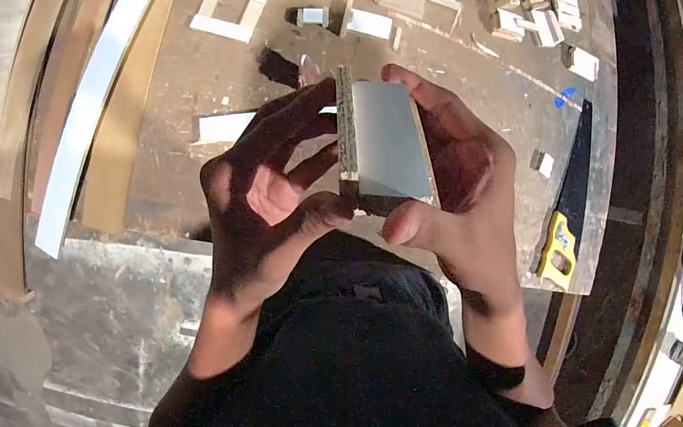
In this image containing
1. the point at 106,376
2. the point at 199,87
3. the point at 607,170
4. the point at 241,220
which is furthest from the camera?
the point at 106,376

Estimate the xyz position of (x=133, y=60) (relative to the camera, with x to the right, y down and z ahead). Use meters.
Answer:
(-0.354, -0.279, 0.568)

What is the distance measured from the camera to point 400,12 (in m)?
0.62

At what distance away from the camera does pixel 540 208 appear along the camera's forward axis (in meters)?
0.70

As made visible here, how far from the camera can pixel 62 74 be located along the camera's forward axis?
53.1 centimetres

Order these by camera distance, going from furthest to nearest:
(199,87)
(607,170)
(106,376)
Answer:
(106,376) > (607,170) > (199,87)

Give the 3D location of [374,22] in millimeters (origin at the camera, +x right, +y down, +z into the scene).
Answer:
(66, -338, 622)

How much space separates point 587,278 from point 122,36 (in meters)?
1.04

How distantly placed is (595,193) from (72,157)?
1025 mm

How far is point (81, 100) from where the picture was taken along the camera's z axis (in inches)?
21.16

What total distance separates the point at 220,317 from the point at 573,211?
2.400 feet

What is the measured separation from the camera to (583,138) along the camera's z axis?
695 millimetres

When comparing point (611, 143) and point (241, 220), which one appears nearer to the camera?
point (241, 220)

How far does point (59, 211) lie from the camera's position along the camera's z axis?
1.790 ft

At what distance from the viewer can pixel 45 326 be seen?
1138mm

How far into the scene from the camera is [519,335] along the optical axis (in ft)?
0.83

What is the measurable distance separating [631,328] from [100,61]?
5.121 ft

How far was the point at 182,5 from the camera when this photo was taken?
57.4cm

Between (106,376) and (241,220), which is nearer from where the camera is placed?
(241,220)

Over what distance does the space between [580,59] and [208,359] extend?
858 millimetres

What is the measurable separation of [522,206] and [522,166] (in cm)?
7.6

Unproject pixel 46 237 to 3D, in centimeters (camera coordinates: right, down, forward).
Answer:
(-53.0, 3.4, 54.7)
